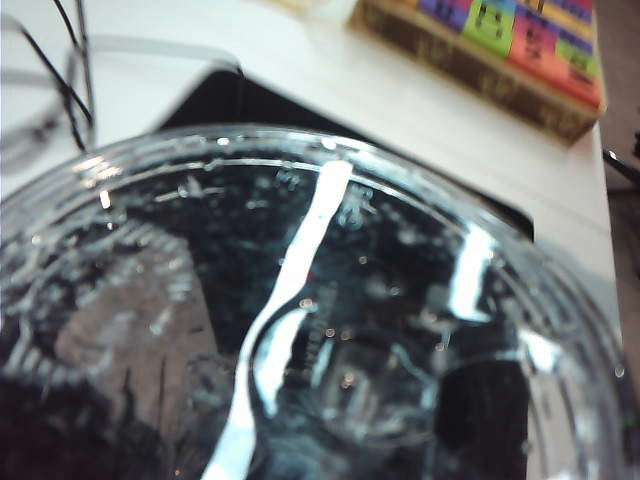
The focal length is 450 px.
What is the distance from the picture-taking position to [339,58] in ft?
1.46

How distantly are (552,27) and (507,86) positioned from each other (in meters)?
0.13

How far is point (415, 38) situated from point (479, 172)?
0.525 feet

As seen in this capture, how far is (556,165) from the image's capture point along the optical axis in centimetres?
47.3

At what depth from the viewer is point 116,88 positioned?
0.32 m

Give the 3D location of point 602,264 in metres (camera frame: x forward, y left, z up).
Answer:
(0.403, -0.242, -0.021)

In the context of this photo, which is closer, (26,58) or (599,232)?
(26,58)

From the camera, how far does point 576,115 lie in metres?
0.48

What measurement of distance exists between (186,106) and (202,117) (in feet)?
0.05

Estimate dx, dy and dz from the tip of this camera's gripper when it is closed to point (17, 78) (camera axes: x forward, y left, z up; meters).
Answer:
(0.200, 0.193, 0.144)

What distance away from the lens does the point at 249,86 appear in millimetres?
364

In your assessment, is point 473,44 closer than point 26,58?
No

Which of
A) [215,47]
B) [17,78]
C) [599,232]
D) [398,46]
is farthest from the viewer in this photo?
[398,46]

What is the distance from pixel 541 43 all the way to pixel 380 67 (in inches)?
7.54

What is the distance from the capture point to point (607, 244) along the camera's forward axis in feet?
1.39

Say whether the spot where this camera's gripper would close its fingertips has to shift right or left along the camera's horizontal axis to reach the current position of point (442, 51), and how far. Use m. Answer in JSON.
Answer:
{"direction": "right", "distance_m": 0.127}

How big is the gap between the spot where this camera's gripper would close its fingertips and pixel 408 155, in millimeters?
327

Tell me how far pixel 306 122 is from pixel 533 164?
24.3cm

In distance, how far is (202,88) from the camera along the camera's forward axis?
0.34m

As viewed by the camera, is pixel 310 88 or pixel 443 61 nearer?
pixel 310 88

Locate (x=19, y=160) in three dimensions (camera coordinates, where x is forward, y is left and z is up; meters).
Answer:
(0.260, 0.176, 0.046)

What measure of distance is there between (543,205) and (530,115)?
0.428 feet

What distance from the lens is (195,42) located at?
0.38 metres

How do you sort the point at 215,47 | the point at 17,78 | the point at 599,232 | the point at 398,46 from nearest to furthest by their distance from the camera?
the point at 17,78 → the point at 215,47 → the point at 599,232 → the point at 398,46

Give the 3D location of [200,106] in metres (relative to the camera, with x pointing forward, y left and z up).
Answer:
(0.331, 0.093, 0.098)

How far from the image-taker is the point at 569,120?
491 mm
